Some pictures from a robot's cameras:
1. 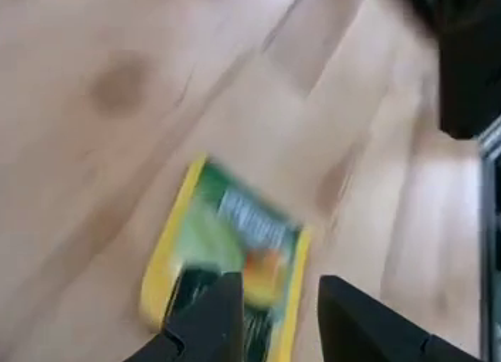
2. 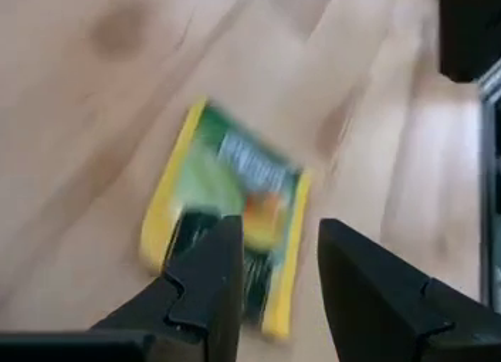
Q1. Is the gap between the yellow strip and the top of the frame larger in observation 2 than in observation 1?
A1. no

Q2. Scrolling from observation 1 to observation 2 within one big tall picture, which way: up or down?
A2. down

